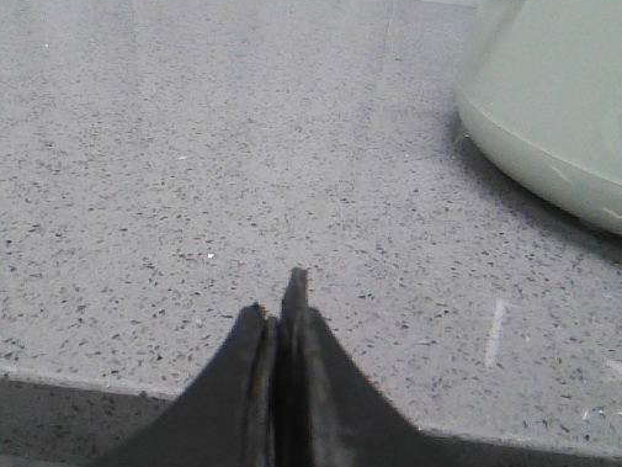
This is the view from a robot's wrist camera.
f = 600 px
**Question:** The spot at (583, 292) or the spot at (565, 425), which one's closer?
**Answer:** the spot at (565, 425)

**Question:** Find the depth of the spot at (69, 153). Give it in inches.
**Answer:** around 11.6 inches

**Question:** Camera distance of the spot at (296, 146)? Give it in inches.
**Answer:** around 13.2 inches

**Question:** Say the depth of the spot at (22, 375). Give it in inches.
**Answer:** around 7.0 inches

**Question:** Distance from the spot at (565, 425) to the spot at (383, 365)? Give it in inches.
**Answer:** around 2.2 inches

**Question:** Need to know if the spot at (292, 366) is further from the camera than the spot at (383, 365).
**Answer:** no

**Question:** how far the spot at (69, 153) from the spot at (583, 292)
Give it in inches.
**Answer:** around 9.4 inches

